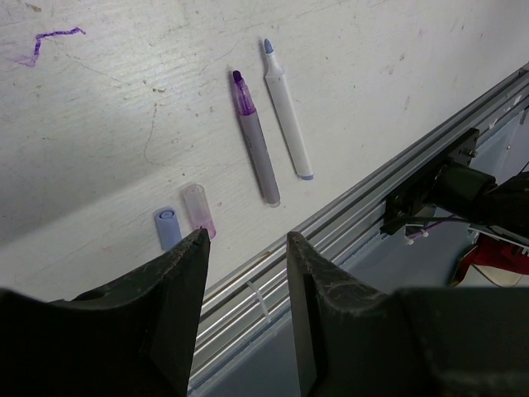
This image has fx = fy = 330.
In this image, is the blue cap at <166, 221> less than 20 centimetres from the tips of the fingers?
yes
how much further forward from the gripper tips to the purple pen at <252, 130>
[centimetres] Spell it out.
eight centimetres
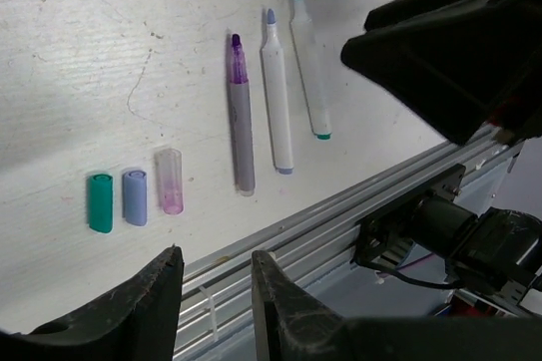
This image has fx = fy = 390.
In this image, is the purple pen at <241, 98> less than 6 centimetres from the tips of the fingers?
no
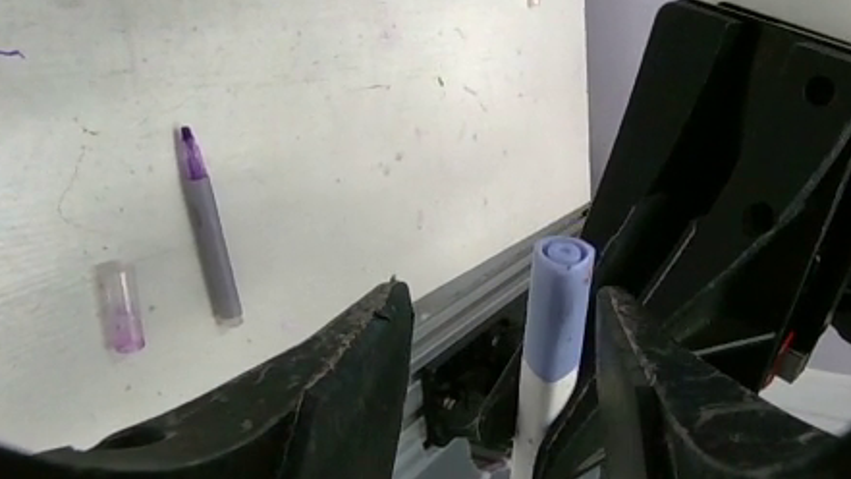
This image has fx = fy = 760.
In this image, is the blue cap less than 3 centimetres from the tips of the fingers?
yes
